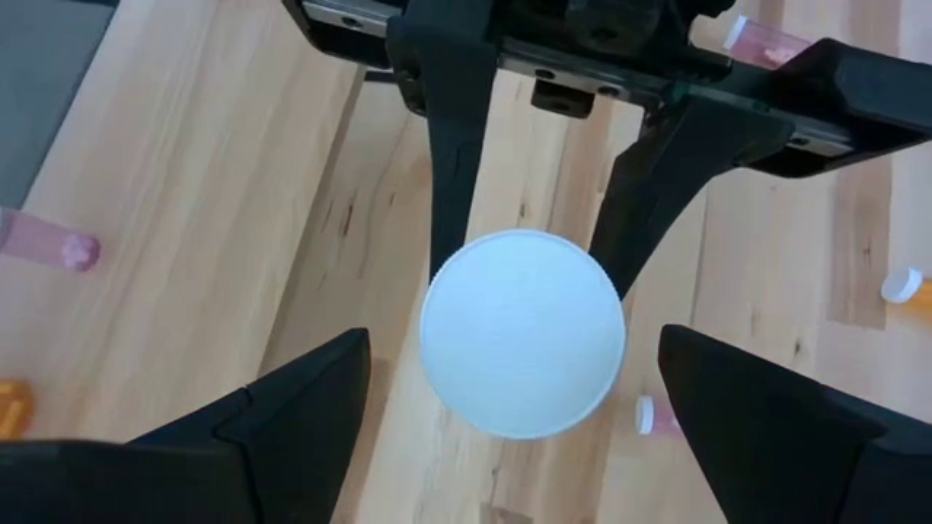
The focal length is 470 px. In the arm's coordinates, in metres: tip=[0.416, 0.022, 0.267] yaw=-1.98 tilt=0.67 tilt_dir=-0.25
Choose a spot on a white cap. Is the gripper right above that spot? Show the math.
White cap: pixel (522, 320)
Where the gripper would land: (514, 348)
Error right in the image ≈ 0.003 m
Error up in the image ≈ 0.003 m
Image right, in the arm's axes = (cos(yaw), sin(yaw)) = (cos(-1.98), sin(-1.98)) = (-0.398, -0.917)
Image up, in the arm's axes = (-sin(yaw), cos(yaw)) = (0.917, -0.398)
Move = error right * image right + error up * image up = 0.003 * (-0.398, -0.917) + 0.003 * (0.917, -0.398) = (0.002, -0.004) m
New position = tip + move = (0.416, 0.022) + (0.002, -0.004) = (0.418, 0.018) m
Length of the move = sqrt(0.002^2 + (-0.004)^2) = 0.004 m
Lined up (within 0.02 m)? 0.004 < 0.02, so yes
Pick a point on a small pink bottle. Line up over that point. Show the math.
Small pink bottle: pixel (37, 240)
Where the gripper would land: (514, 348)
Error right in the image ≈ -0.259 m
Error up in the image ≈ 0.076 m
Image right, in the arm's axes = (cos(yaw), sin(yaw)) = (cos(-1.98), sin(-1.98)) = (-0.398, -0.917)
Image up, in the arm's axes = (-sin(yaw), cos(yaw)) = (0.917, -0.398)
Move = error right * image right + error up * image up = -0.259 * (-0.398, -0.917) + 0.076 * (0.917, -0.398) = (0.173, 0.207) m
New position = tip + move = (0.416, 0.022) + (0.173, 0.207) = (0.589, 0.229) m
Length of the move = sqrt(0.173^2 + 0.207^2) = 0.270 m
Lined up already (within 0.02 m)? 0.270 >= 0.02, so no
